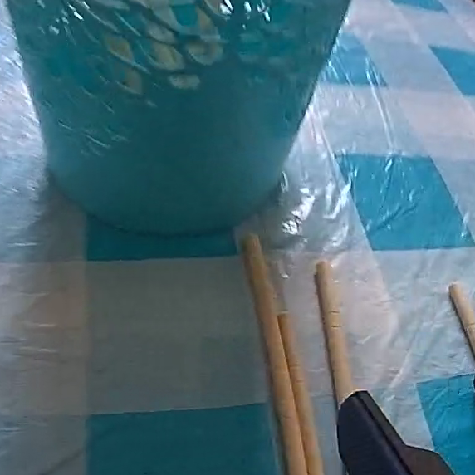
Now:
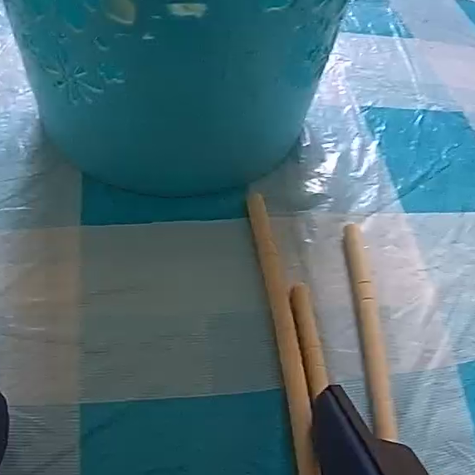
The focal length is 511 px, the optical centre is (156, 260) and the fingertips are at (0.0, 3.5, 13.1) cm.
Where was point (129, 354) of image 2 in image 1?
[130, 372]
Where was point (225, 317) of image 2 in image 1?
[215, 341]
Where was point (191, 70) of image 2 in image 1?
[186, 130]
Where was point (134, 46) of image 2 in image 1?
[139, 110]
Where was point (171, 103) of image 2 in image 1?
[168, 157]
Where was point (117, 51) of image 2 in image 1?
[123, 114]
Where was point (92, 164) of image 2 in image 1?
[96, 206]
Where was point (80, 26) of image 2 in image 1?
[92, 91]
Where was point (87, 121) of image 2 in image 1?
[94, 170]
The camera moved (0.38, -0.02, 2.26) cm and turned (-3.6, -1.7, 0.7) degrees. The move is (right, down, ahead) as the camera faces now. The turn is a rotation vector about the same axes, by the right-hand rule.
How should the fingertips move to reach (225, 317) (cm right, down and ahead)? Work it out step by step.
In image 1: (215, 341)
Lens distortion: small
Corrected for the turn = (215, 341) rotated by (3.6, 1.7, -0.7) degrees = (231, 308)
Disparity in y = 308 - 317 = -9 px, too small to triangulate
Depth by eye ≈ 14.2 cm
Right of the camera = (x - centre x) · depth / focal length = (225 - 156) · 14.2 / 511 = 1.9 cm
Down from the camera = (y - centre y) · depth / focal length = (317 - 260) · 14.2 / 511 = 1.6 cm
From the fingertips = (right, down, depth) - fingertips = (1.9, 1.6, 14.2) - (0.0, 3.5, 13.1) = (1.9, -1.9, 1.1) cm
Is that point where the fingertips would close? no
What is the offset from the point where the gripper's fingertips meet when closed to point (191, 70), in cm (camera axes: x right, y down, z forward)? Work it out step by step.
In image 1: (186, 130)
Lens distortion: too large to triangulate
Depth by eye ≈ 11.7 cm
Right of the camera ≈ 0.8 cm
Down from the camera ≈ -4.6 cm
From the fingertips = (right, down, depth) - fingertips = (0.8, -4.6, 11.7) - (0.0, 3.5, 13.1) = (0.8, -8.1, -1.4) cm
Is that point where the fingertips would close? no
